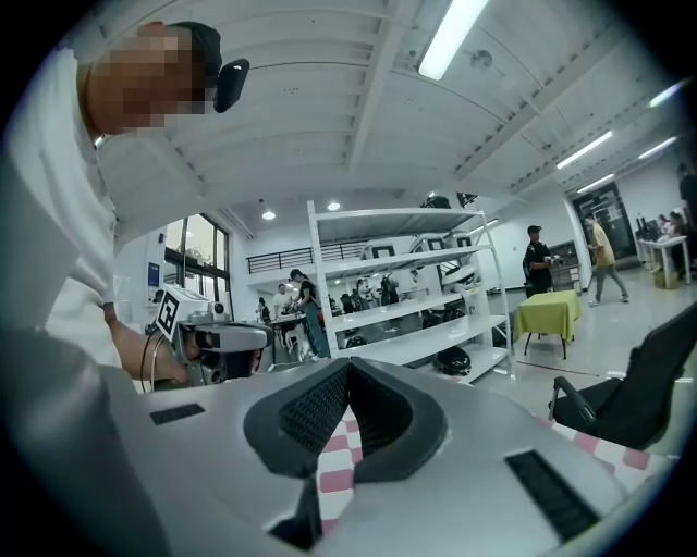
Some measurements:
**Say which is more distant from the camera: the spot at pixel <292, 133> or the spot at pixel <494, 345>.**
The spot at pixel <494, 345>.

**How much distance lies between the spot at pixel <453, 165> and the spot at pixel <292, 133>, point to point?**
2.45 m.

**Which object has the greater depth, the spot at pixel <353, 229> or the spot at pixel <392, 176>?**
The spot at pixel <392, 176>.

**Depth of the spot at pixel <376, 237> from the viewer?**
1.98 m.

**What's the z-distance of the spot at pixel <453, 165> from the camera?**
2.13 m.

